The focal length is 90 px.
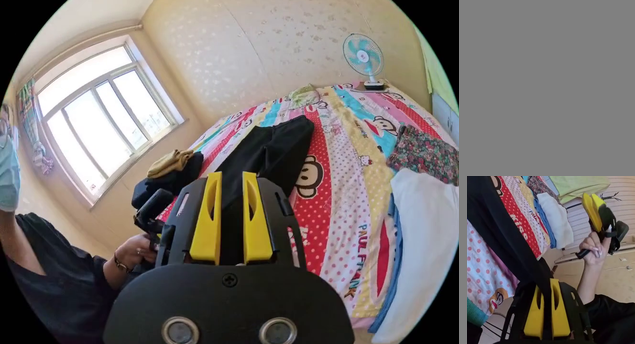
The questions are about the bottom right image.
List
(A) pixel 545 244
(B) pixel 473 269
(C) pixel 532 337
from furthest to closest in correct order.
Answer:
(A) pixel 545 244, (B) pixel 473 269, (C) pixel 532 337

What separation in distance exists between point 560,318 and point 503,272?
0.137 metres

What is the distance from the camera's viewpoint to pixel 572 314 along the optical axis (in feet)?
0.216

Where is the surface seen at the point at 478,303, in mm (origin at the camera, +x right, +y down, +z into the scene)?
(-116, 61, 98)

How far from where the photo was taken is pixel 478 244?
0.124m

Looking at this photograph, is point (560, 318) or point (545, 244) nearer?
point (560, 318)

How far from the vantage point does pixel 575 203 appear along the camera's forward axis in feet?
5.790

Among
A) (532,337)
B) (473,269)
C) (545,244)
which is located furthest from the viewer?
(545,244)

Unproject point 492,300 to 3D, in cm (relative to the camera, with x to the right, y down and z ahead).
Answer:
(-10.6, 6.7, 12.5)

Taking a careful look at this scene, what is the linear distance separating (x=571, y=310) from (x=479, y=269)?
0.148 metres

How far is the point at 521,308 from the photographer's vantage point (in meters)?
0.070

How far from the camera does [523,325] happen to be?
0.055m

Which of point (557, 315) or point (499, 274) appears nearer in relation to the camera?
point (557, 315)

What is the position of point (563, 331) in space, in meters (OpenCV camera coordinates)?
(0.010, 0.053, 0.052)

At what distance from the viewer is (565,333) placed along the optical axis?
0.050 meters

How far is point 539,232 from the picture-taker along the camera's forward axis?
0.370m

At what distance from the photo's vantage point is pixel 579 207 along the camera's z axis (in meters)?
1.806

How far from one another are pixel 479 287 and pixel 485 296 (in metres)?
0.019

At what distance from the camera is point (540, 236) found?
36.9 centimetres

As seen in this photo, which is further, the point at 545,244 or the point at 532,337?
the point at 545,244

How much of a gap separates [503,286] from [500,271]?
3.0 centimetres

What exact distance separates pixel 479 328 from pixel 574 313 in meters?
0.160

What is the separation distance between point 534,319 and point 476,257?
0.134 metres
